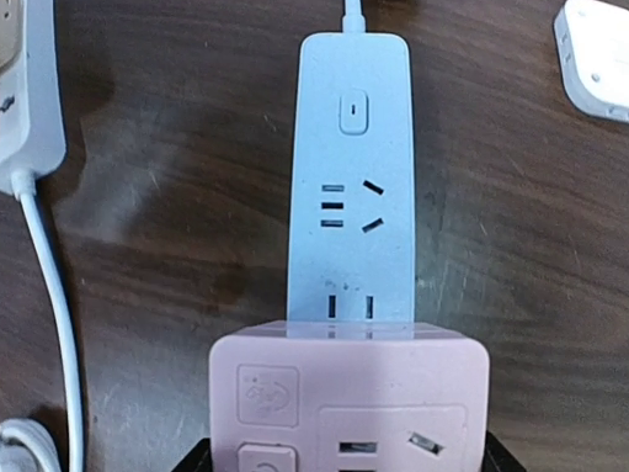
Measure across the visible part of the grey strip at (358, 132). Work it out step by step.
Actual size ≈ 4.3 cm
Opposite edges: (294, 131), (412, 133)
Size in pixels = √((412 − 294)² + (133 − 131)²) = 118 px
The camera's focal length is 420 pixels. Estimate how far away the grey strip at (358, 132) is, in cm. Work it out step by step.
Distance from the camera = focal length × actual size / size in pixels = 420 × 4.3 / 118 = 15.3 cm
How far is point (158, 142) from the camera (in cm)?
18.2
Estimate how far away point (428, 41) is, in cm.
18.4
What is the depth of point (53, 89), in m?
0.183
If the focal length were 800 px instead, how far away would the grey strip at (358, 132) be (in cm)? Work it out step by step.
Distance from the camera = focal length × actual size / size in pixels = 800 × 4.3 / 118 = 29.2 cm
